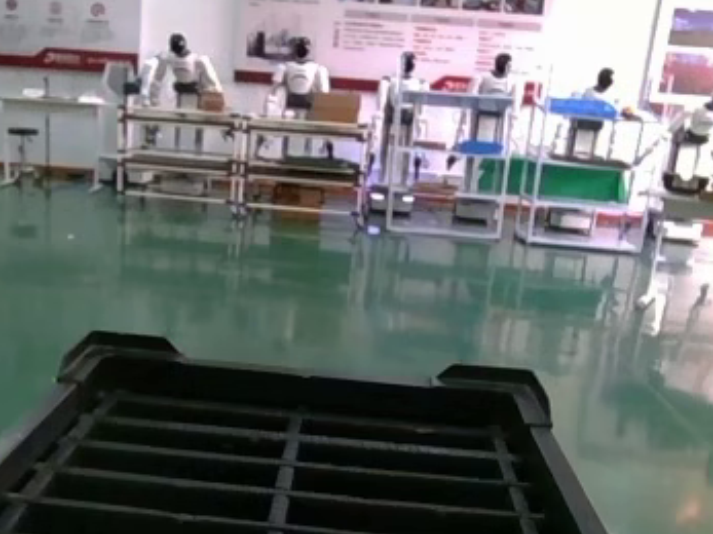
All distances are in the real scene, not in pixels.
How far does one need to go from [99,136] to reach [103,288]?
9.777ft

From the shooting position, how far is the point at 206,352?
337.4cm

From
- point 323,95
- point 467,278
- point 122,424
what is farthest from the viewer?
point 323,95

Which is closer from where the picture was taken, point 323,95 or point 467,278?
point 467,278

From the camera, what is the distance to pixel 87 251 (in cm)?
502.6

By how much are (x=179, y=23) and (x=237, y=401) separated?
6.65 meters

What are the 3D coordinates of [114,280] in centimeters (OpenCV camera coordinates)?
(-134.9, 7.5, 440.2)

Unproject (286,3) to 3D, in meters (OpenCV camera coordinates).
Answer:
(-0.578, -2.118, 6.709)

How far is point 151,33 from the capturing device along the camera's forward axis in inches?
266.21

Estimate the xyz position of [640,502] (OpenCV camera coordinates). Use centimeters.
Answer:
(85.0, 71.0, 243.4)

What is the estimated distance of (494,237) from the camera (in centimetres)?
668.9

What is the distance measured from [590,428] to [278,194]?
4066 mm

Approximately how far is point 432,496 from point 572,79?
659.8 cm

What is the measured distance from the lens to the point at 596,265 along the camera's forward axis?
620.8cm

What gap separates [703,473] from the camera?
2.71 metres

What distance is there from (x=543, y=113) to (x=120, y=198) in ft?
12.17

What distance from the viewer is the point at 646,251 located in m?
6.62

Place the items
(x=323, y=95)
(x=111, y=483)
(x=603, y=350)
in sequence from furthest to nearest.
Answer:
(x=323, y=95) > (x=603, y=350) > (x=111, y=483)

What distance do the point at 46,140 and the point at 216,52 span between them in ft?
5.35

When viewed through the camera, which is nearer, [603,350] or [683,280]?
[603,350]

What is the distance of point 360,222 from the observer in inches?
264.01

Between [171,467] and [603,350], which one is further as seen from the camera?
[603,350]

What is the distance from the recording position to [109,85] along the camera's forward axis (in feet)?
21.72
